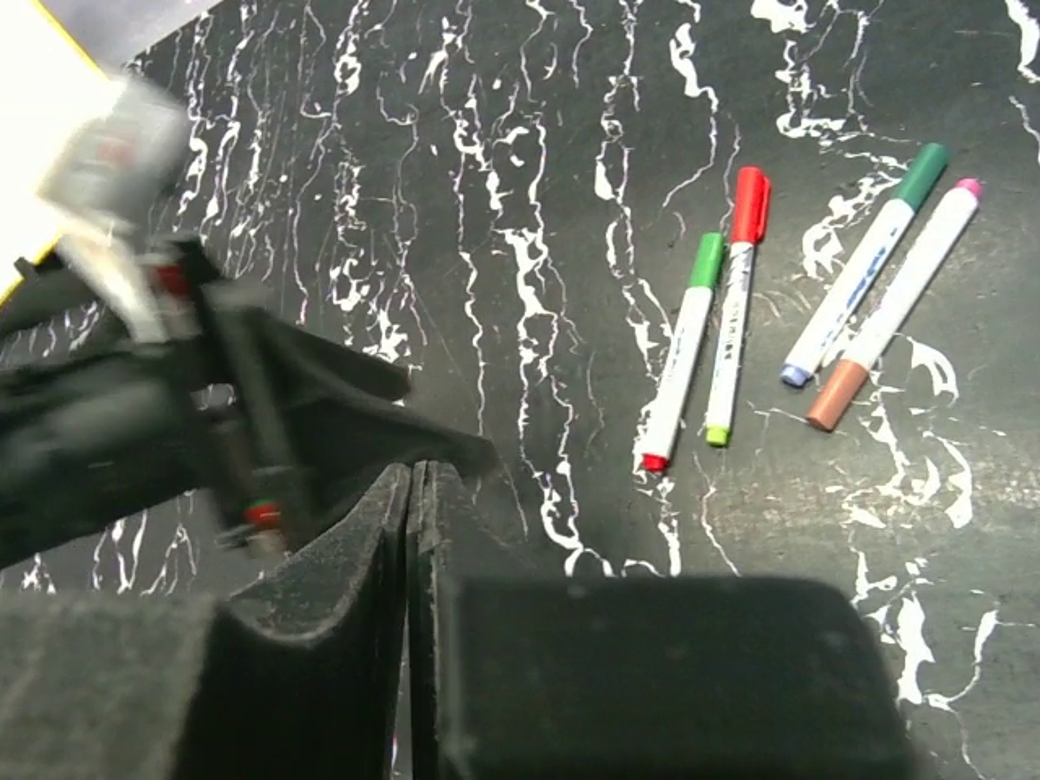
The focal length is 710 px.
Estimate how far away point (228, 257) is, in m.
0.562
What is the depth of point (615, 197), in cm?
39.6
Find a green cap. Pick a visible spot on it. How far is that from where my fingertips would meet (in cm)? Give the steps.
Where the fingertips would meet: at (411, 478), depth ≈ 14.9 cm
Green cap: at (925, 169), depth ≈ 30.9 cm
Forward = object depth - fingertip depth = 30.9 - 14.9 = 16.0 cm
Right of the fingertips ≈ 21.8 cm
Down from the fingertips ≈ -11.8 cm
Total distance = √(forward² + right² + down²) = √(16.0² + 21.8² + (-11.8)²) = 29.5 cm
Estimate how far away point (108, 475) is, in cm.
21.8
